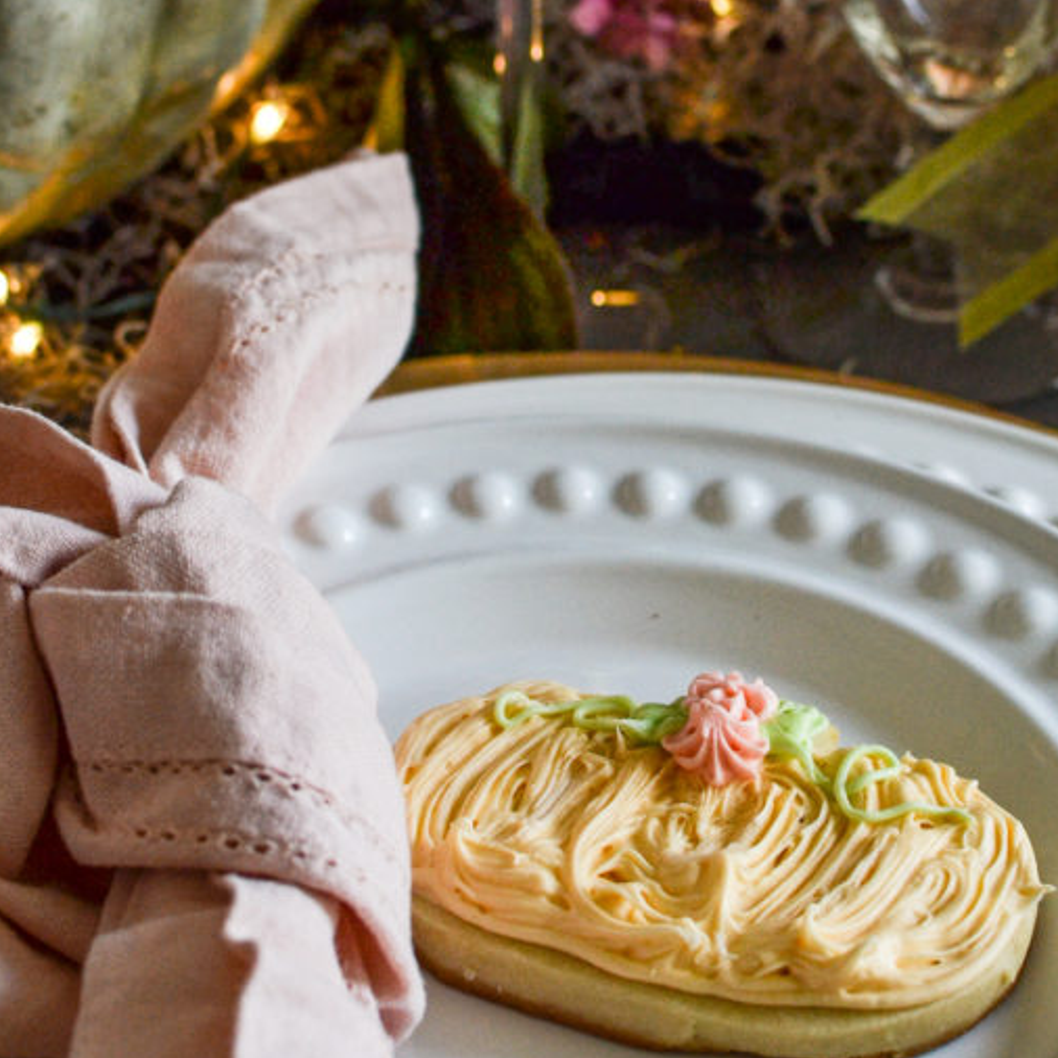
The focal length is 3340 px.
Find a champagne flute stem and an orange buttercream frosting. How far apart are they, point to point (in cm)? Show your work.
Champagne flute stem: pixel (519, 42), depth ≈ 65.3 cm
Orange buttercream frosting: pixel (711, 849), depth ≈ 50.1 cm
Difference across the image ≈ 14.1 cm
Depth difference = 65.3 − 50.1 = 15.2 cm
Straight-line distance = √(difference across the image² + depth difference²) = √(14.1² + 15.2²) = 20.7 cm
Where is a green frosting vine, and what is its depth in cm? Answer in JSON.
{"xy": [776, 728], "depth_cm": 51.8}
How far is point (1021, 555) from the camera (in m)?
0.55
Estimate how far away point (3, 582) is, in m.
0.48
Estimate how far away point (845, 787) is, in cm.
50.8
